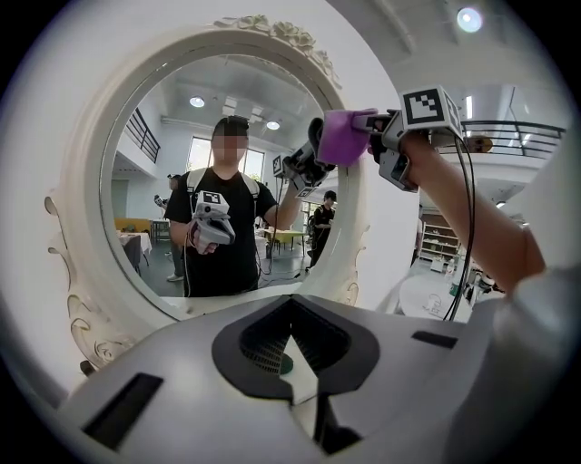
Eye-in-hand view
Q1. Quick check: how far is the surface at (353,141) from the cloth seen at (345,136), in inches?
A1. 0.8 inches.

